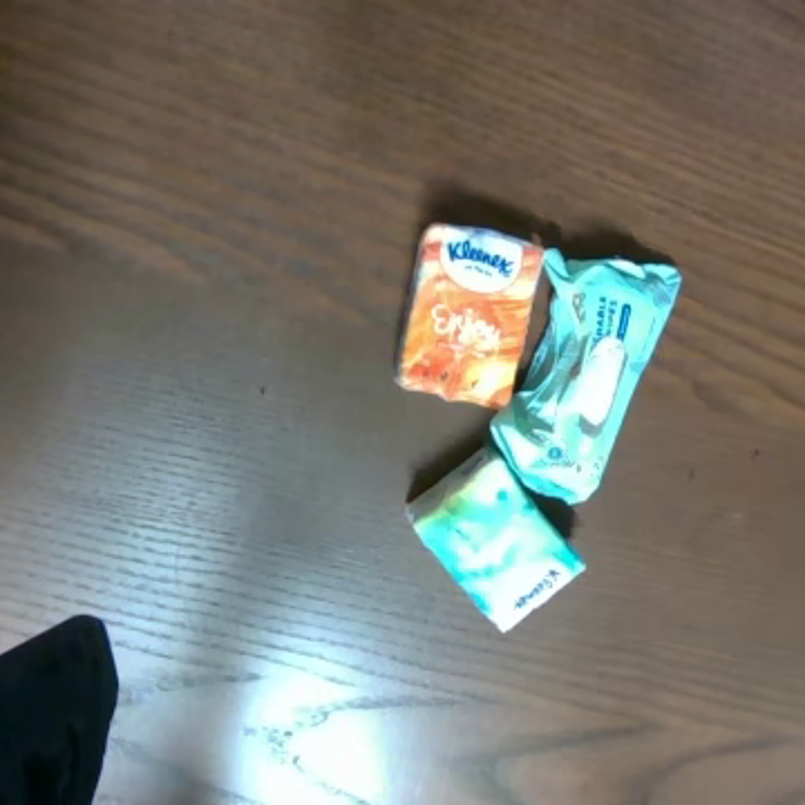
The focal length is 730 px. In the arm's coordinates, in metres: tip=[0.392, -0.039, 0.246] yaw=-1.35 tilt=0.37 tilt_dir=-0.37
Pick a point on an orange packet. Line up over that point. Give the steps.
Orange packet: at (481, 267)
Where the gripper would land: (344, 393)
Gap right in the picture ~ 0.056 m
Gap up in the picture ~ 0.059 m
Picture right, in the arm's axes = (cos(yaw), sin(yaw)) = (cos(-1.35), sin(-1.35)) = (0.219, -0.976)
Picture up, in the arm's axes = (-sin(yaw), cos(yaw)) = (0.976, 0.219)
Move = gap right * picture right + gap up * picture up = 0.056 * (0.219, -0.976) + 0.059 * (0.976, 0.219) = (0.070, -0.042) m
Target = tip + move = (0.392, -0.039) + (0.070, -0.042) = (0.462, -0.081) m
Length of the move = sqrt(0.070**2 + (-0.042)**2) = 0.082 m
Lined up before moving (within 0.02 m)? 0.082 >= 0.02, so no
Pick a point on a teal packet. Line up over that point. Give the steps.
Teal packet: at (616, 294)
Where the gripper would land: (344, 393)
Gap right in the picture ~ 0.117 m
Gap up in the picture ~ 0.048 m
Picture right, in the arm's axes = (cos(yaw), sin(yaw)) = (cos(-1.35), sin(-1.35)) = (0.219, -0.976)
Picture up, in the arm's axes = (-sin(yaw), cos(yaw)) = (0.976, 0.219)
Move = gap right * picture right + gap up * picture up = 0.117 * (0.219, -0.976) + 0.048 * (0.976, 0.219) = (0.072, -0.104) m
Target = tip + move = (0.392, -0.039) + (0.072, -0.104) = (0.464, -0.143) m
Length of the move = sqrt(0.072**2 + (-0.104)**2) = 0.126 m
Lined up before moving (within 0.02 m)? 0.126 >= 0.02, so no
